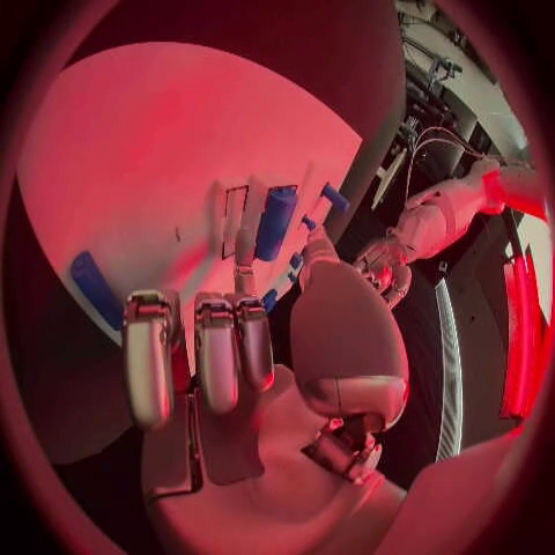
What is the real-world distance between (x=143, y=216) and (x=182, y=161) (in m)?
0.034

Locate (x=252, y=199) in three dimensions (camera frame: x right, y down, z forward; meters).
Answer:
(-0.016, -0.048, 0.116)

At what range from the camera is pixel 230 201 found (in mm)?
103

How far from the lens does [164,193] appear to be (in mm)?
74

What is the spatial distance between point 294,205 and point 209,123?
8.4 cm

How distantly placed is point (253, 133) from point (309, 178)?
104 millimetres

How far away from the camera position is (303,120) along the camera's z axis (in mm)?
115

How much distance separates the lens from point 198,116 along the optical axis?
62mm

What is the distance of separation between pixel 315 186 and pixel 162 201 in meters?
0.188

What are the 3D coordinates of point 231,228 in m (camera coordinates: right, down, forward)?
(-0.033, -0.031, 0.121)

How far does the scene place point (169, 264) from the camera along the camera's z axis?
0.105 m

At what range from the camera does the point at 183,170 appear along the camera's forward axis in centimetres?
7.5

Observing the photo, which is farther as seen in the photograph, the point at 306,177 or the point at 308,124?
the point at 306,177

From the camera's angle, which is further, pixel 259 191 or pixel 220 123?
pixel 259 191

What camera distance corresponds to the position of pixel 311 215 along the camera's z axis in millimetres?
250

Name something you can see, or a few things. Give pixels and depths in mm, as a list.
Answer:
- blue cylinder (275,223): 134 mm

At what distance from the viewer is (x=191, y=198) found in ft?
0.295

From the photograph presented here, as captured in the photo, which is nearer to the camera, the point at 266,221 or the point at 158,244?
the point at 158,244
